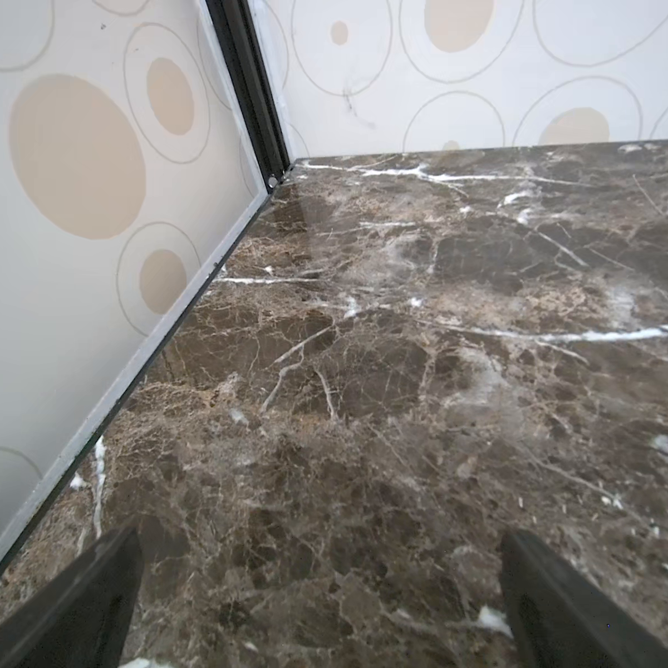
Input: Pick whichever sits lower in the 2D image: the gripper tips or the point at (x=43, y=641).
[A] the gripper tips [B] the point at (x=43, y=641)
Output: B
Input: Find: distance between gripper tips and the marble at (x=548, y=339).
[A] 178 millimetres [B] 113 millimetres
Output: A
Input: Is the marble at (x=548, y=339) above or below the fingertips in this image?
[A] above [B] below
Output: A
